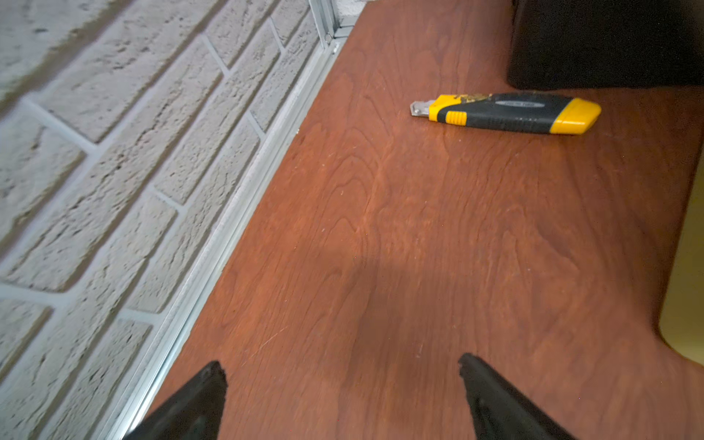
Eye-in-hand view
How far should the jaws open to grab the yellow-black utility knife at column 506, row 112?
For the yellow-black utility knife at column 506, row 112, the width is 0.034 metres.

